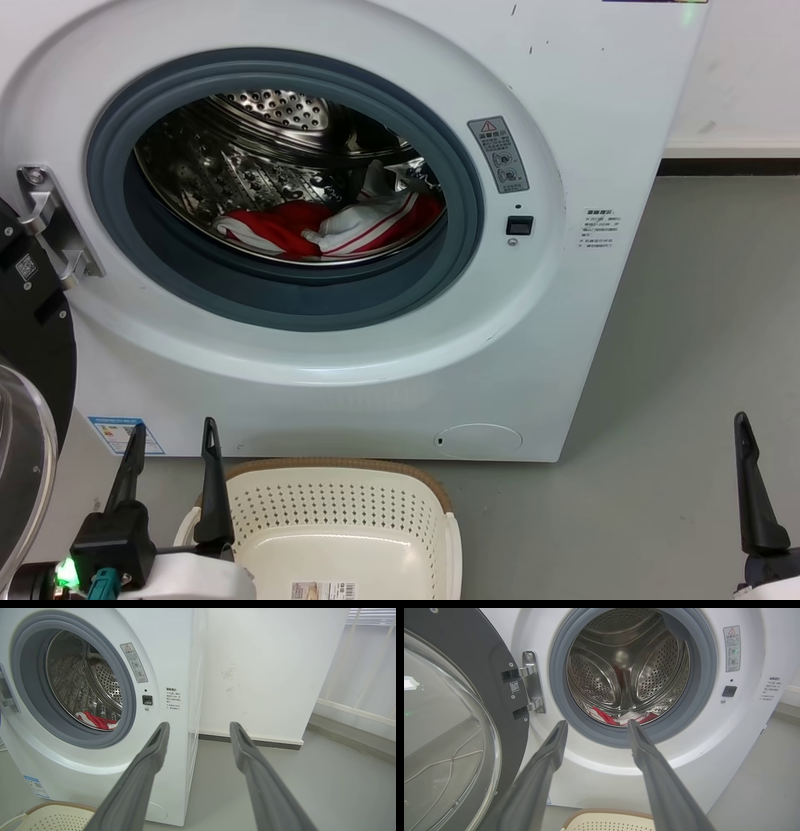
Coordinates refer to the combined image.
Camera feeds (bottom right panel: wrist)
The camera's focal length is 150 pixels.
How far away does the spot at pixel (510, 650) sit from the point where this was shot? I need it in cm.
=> 29.1
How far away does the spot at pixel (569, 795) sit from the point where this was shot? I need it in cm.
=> 50.7
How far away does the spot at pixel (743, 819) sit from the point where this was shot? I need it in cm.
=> 52.7
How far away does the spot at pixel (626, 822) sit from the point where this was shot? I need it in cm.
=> 42.7
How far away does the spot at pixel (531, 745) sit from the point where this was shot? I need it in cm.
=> 40.4
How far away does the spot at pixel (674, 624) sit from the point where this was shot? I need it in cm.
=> 29.4
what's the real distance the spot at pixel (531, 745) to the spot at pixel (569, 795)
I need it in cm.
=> 22.6
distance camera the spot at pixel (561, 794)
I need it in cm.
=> 51.0
